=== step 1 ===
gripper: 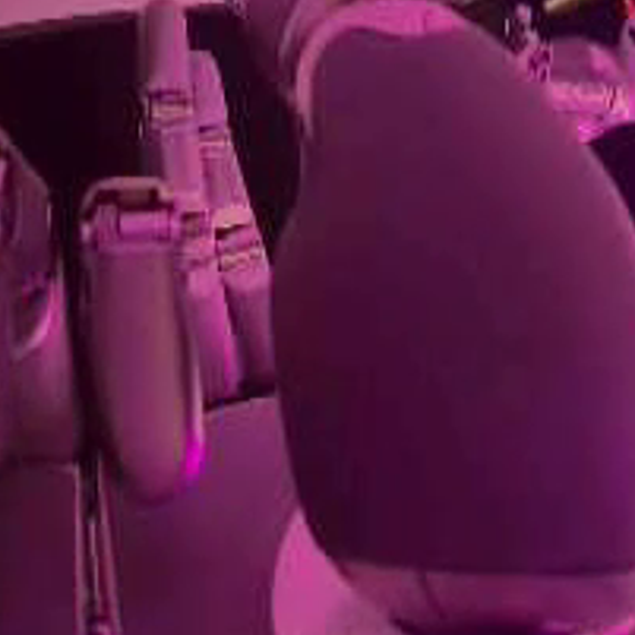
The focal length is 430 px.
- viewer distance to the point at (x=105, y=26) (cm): 21
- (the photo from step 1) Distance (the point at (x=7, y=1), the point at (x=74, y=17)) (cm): 5
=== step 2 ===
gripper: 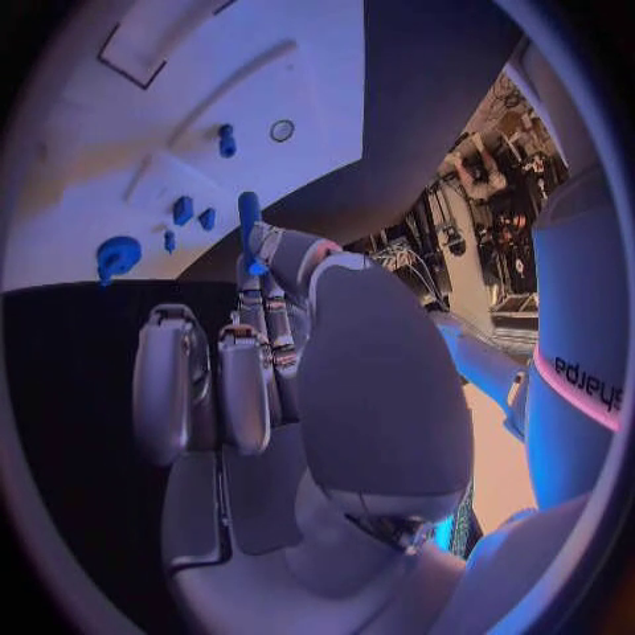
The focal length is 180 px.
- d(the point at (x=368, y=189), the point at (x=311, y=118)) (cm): 21
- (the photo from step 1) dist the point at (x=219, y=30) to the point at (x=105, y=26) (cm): 9
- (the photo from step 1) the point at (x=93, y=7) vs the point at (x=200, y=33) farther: point at (x=200, y=33)
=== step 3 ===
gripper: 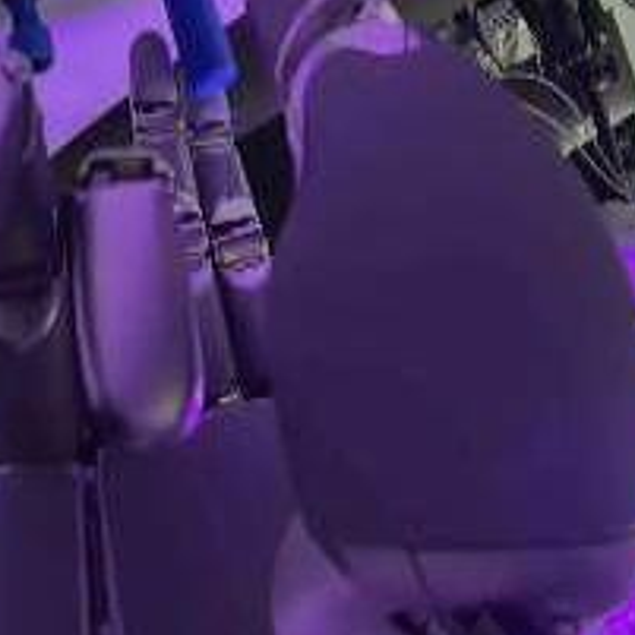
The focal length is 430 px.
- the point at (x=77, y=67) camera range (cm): 16
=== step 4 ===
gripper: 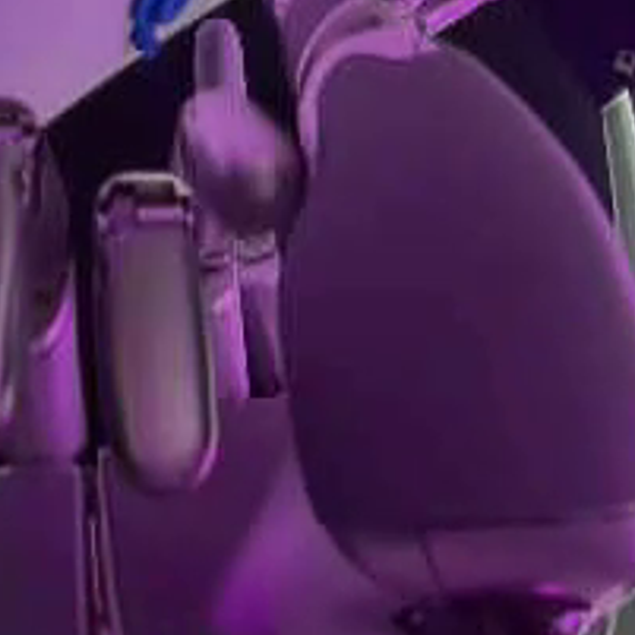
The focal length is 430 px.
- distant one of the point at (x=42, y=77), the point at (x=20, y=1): point at (x=42, y=77)
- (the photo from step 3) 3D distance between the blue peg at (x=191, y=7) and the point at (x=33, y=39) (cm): 5
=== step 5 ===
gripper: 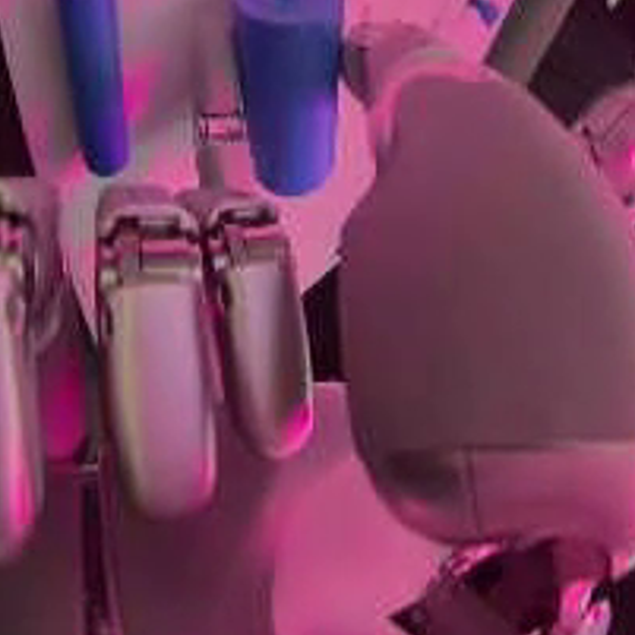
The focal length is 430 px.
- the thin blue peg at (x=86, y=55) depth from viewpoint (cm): 8
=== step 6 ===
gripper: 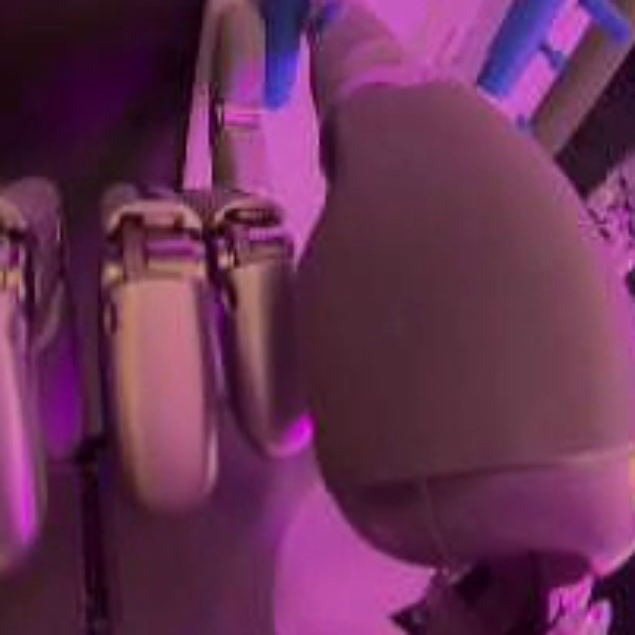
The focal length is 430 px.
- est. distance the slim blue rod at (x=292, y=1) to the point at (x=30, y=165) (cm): 9
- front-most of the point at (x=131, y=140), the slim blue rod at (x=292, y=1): slim blue rod at (x=292, y=1)
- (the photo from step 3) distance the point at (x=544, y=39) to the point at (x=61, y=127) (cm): 63
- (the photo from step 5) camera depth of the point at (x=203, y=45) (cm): 12
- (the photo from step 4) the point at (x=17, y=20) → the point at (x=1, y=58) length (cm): 2
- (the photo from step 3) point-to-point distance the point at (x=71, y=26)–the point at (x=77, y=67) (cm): 4
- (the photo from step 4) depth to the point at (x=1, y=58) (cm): 17
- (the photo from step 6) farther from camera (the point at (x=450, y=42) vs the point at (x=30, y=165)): point at (x=450, y=42)
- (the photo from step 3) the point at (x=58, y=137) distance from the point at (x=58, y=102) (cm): 6
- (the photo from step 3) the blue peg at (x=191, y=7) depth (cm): 11
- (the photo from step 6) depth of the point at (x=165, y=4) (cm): 10
